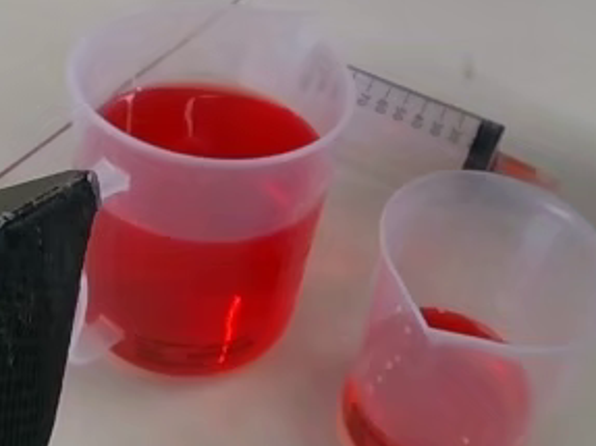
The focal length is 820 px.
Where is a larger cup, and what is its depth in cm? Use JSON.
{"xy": [200, 245], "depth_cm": 25.2}
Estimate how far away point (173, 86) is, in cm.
30.7
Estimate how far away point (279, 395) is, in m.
0.30
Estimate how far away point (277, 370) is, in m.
0.31
